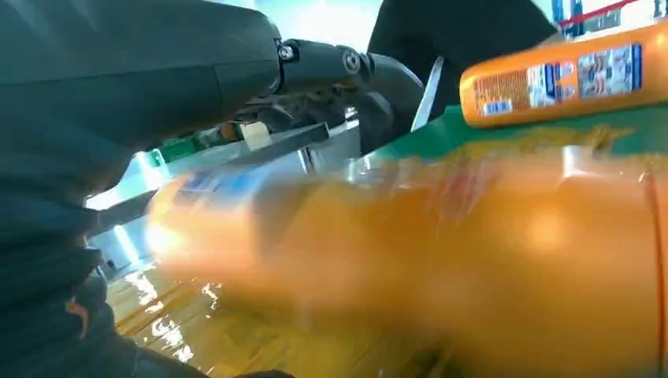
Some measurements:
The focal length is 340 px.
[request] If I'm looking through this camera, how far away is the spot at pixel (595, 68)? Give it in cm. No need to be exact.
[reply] 38 cm
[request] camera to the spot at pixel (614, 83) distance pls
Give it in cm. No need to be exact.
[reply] 37 cm
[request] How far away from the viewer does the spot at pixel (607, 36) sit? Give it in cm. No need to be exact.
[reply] 37 cm
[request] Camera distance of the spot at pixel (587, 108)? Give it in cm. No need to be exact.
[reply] 40 cm
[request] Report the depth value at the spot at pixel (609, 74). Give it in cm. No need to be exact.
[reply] 37 cm
